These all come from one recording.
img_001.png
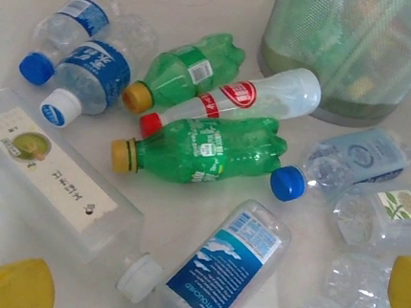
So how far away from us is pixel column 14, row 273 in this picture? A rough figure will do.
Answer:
8cm
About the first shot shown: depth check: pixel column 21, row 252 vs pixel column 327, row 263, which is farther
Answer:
pixel column 327, row 263
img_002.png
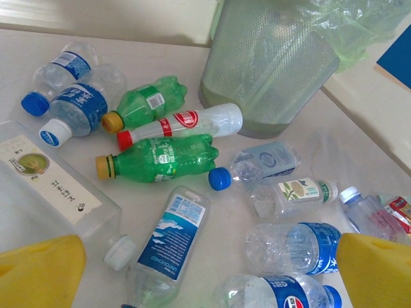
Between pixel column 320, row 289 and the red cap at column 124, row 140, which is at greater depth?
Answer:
the red cap at column 124, row 140
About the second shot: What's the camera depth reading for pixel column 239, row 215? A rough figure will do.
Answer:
37cm
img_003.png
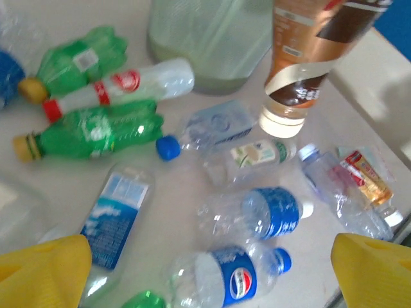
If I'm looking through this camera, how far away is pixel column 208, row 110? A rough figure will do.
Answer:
36cm
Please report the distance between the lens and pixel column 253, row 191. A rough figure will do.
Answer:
32cm
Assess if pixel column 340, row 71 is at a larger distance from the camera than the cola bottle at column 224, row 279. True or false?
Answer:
true
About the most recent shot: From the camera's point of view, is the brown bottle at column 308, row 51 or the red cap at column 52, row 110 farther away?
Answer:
the red cap
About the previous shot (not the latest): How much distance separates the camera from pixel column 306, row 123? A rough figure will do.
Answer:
60cm
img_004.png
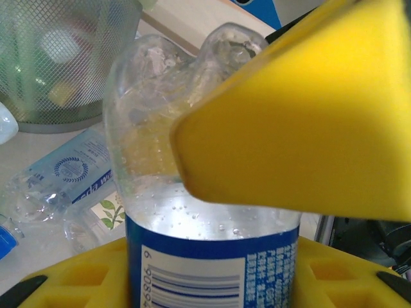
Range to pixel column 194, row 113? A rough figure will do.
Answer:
4cm
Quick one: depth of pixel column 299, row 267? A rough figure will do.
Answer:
7cm
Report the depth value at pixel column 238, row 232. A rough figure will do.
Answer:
5cm
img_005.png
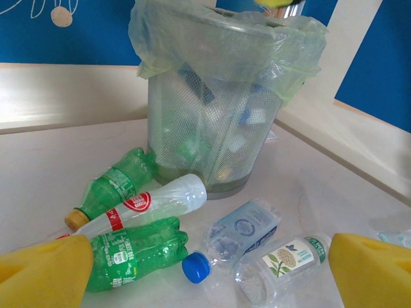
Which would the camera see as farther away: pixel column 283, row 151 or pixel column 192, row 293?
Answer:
pixel column 283, row 151
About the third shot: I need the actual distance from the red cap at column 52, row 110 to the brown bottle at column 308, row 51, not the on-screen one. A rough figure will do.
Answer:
29cm
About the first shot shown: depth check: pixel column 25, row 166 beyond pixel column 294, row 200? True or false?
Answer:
false
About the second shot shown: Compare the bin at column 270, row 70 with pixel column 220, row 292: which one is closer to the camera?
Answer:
pixel column 220, row 292
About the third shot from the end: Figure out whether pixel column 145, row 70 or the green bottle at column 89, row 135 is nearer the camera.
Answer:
the green bottle at column 89, row 135
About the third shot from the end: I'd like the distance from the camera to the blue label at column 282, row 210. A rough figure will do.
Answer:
30cm
